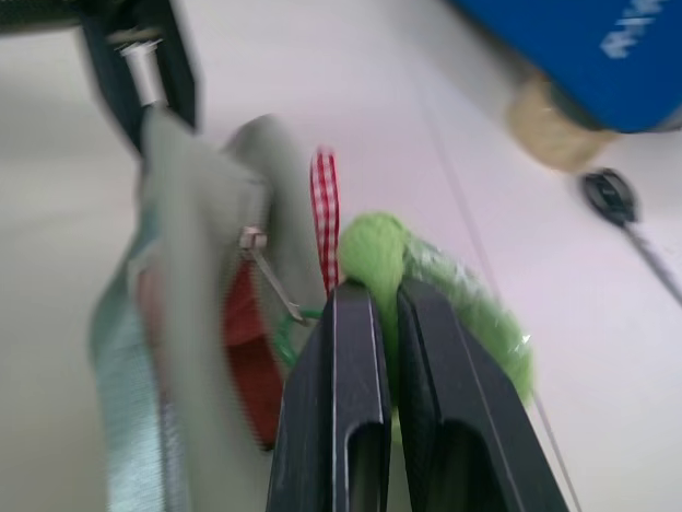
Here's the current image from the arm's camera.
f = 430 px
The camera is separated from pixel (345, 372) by 63 millimetres.
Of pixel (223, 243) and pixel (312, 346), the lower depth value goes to pixel (312, 346).
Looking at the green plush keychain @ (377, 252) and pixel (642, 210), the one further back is pixel (642, 210).
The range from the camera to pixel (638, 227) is 422 millimetres.
